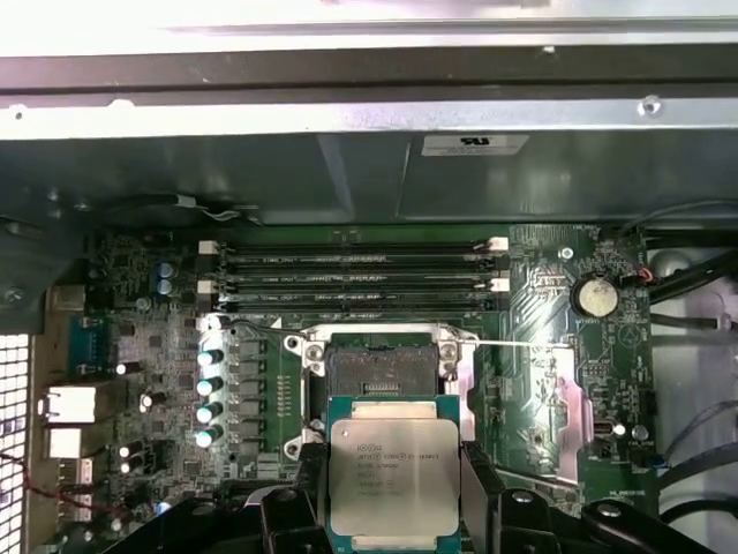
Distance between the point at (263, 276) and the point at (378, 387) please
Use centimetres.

The distance is about 8.4 cm.

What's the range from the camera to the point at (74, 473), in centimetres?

Approximately 22.6 cm.

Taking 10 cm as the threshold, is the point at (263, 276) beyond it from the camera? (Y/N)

Y

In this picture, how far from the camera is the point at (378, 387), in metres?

Depth: 0.238 m.

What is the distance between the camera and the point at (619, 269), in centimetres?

24.3 cm from the camera.

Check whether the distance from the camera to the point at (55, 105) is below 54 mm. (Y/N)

N

